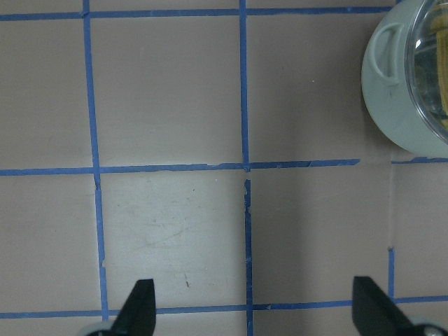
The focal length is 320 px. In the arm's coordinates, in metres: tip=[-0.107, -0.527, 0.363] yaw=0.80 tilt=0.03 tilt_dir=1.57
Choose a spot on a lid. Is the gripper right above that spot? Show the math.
Lid: at (427, 52)
Where the gripper would land: (228, 186)
Gap right in the image ~ 0.230 m
Gap up in the image ~ 0.173 m
Image right, in the arm's axes = (cos(yaw), sin(yaw)) = (cos(0.80), sin(0.80)) = (0.697, 0.717)
Image up, in the arm's axes = (-sin(yaw), cos(yaw)) = (-0.717, 0.697)
Move = gap right * image right + gap up * image up = 0.230 * (0.697, 0.717) + 0.173 * (-0.717, 0.697) = (0.036, 0.285) m
New position = tip + move = (-0.107, -0.527) + (0.036, 0.285) = (-0.071, -0.242) m
Distance to move = sqrt(0.036**2 + 0.285**2) = 0.287 m
Lined up (within 0.02 m)? 0.287 >= 0.02, so no
